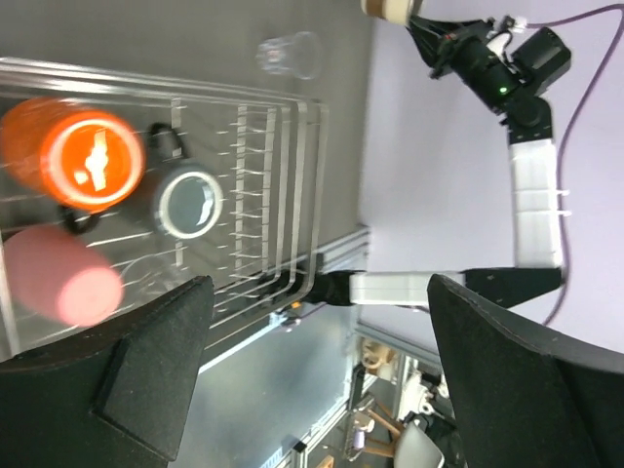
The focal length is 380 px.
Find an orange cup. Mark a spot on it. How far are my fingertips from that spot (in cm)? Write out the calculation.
Where the fingertips would meet: at (319, 283), depth ≈ 14.9 cm
Orange cup: at (74, 153), depth ≈ 29.6 cm
Forward = object depth − fingertip depth = 29.6 − 14.9 = 14.7 cm
Right of the fingertips ≈ -19.1 cm
Down from the fingertips ≈ -8.3 cm
Total distance = √(forward² + right² + down²) = √(14.7² + (-19.1)² + (-8.3)²) = 25.5 cm
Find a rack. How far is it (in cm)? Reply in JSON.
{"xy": [260, 140], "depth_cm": 61.2}
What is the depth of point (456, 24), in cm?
60.2
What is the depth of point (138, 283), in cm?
49.0
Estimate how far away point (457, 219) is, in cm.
86.5
